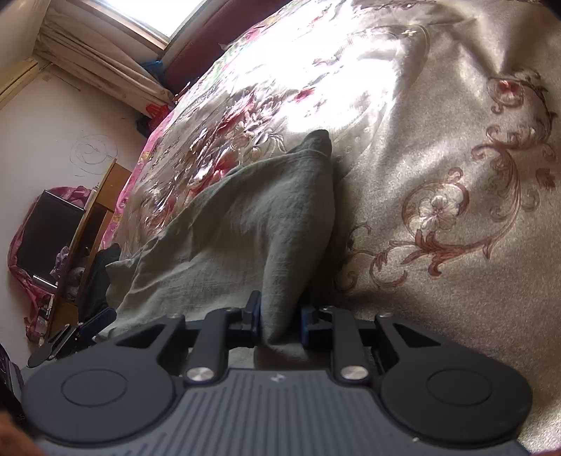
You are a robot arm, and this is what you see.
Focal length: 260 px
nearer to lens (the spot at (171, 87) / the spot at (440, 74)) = the spot at (440, 74)
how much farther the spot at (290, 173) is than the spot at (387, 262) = 1.5 inches
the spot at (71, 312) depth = 42.1 inches
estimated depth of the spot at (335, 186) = 6.6 inches
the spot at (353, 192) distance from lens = 6.2 inches
